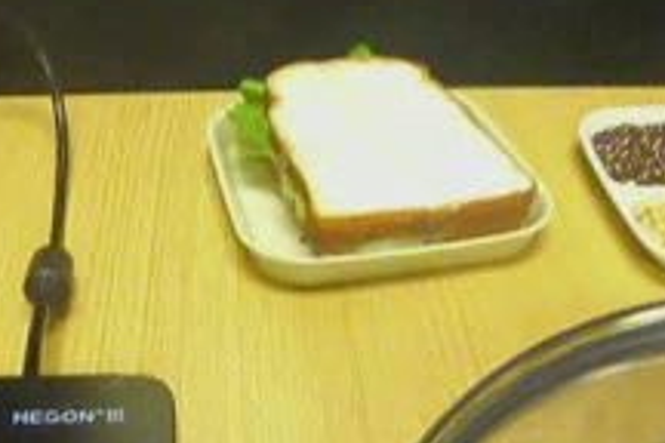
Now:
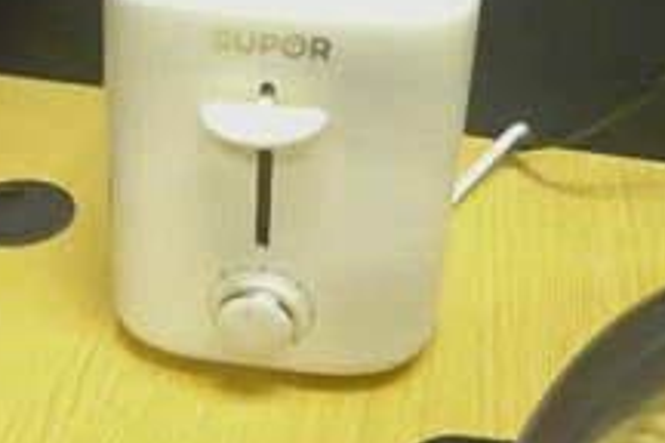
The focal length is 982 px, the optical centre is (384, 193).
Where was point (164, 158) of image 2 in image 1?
out of view
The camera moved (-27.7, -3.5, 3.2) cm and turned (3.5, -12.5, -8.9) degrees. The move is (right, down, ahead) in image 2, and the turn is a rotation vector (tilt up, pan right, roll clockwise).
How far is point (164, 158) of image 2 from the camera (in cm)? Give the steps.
Same point in image 1: out of view, so can't triangulate
Depth by eye ≈ 29.1 cm
